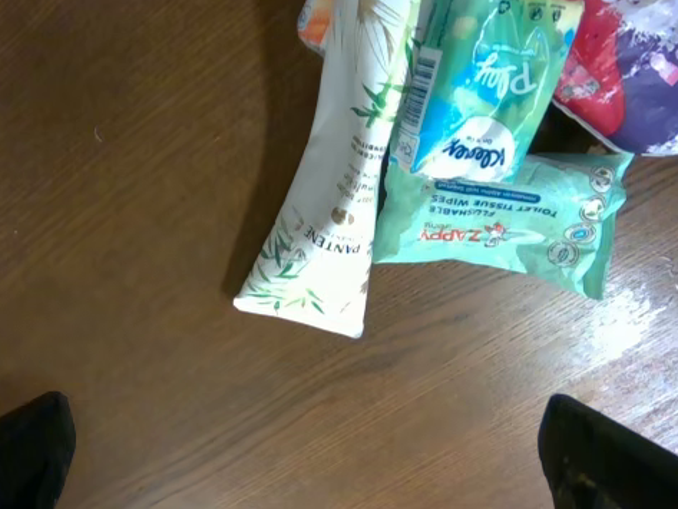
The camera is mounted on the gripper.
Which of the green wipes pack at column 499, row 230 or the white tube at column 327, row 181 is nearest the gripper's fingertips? Closer one's the white tube.
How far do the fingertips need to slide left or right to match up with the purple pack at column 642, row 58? Just about 5.5 inches right.
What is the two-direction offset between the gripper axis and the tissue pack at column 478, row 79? The gripper should go 2.7 inches right and 2.2 inches up.
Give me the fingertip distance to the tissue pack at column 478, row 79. It's 5.9 inches.
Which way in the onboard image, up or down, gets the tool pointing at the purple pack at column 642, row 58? Move up in the image.
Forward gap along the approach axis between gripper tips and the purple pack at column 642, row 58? 5.4 inches or so.
